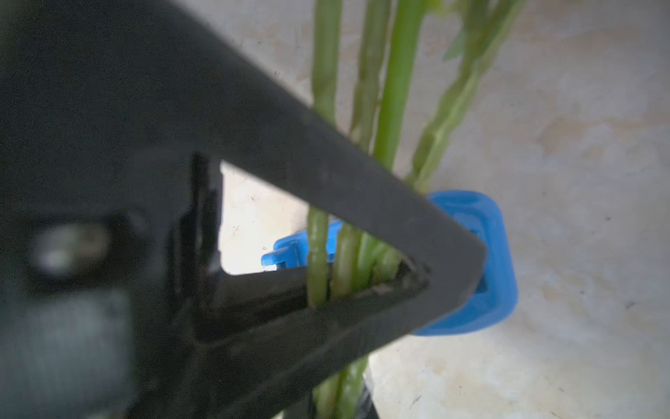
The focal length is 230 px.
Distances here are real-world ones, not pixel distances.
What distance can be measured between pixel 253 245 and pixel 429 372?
138 mm

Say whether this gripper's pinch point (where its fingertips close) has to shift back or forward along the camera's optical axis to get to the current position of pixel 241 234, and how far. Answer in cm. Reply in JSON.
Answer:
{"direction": "forward", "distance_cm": 8.3}

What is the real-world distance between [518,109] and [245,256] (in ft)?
0.614

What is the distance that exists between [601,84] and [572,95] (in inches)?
0.41

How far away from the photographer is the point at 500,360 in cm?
12.6

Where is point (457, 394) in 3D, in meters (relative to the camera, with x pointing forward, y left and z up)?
(0.134, -0.072, -0.095)

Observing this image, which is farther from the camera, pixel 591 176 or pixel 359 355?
pixel 591 176

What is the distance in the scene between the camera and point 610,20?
0.105m

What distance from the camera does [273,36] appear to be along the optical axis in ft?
0.529

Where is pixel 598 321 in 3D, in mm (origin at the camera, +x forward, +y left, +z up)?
(111, -127, -47)

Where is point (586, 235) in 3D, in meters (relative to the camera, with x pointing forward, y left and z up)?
(0.111, -0.121, -0.008)

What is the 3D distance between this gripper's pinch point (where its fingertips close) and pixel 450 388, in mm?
89

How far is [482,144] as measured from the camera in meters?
0.123

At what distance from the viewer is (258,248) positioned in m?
0.174

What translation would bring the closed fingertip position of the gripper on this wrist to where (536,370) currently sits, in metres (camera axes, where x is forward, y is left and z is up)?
(0.026, -0.105, -0.023)

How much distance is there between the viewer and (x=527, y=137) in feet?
0.384

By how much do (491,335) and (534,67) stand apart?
0.129 metres

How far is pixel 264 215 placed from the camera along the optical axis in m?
0.171

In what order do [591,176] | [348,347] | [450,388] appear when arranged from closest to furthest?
[348,347] → [591,176] → [450,388]

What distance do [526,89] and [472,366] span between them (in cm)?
13.8

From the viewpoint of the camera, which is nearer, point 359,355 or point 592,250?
point 359,355

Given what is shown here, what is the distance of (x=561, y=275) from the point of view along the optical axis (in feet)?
0.378

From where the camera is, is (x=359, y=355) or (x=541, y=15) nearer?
(x=359, y=355)

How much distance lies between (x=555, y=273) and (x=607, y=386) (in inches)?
2.10

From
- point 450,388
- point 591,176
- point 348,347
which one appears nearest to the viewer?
point 348,347

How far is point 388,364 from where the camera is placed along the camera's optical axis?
5.75 inches

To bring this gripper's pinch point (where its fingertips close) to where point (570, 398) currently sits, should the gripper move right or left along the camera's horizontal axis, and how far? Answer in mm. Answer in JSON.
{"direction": "right", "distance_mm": 118}
